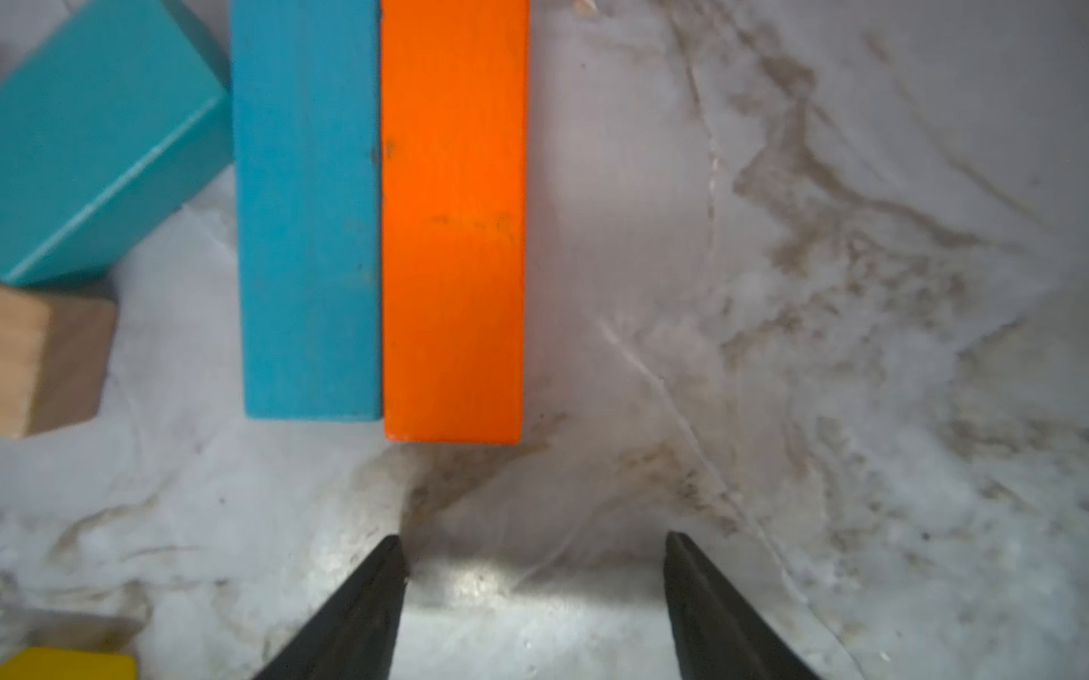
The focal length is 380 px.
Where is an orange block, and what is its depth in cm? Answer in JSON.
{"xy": [452, 236], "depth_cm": 7.9}
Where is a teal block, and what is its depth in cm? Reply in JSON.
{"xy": [307, 224], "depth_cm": 7.8}
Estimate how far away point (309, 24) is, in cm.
7.5
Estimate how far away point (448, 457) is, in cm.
9.6
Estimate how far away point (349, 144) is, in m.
0.077
